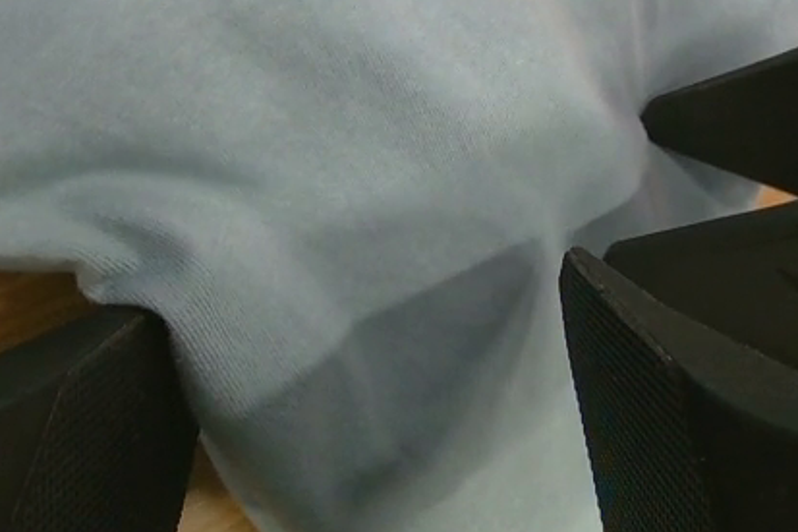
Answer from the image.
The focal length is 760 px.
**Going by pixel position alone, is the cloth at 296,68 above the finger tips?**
Yes

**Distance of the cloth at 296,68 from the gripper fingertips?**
About 4.3 centimeters

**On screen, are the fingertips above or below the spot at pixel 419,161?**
Below

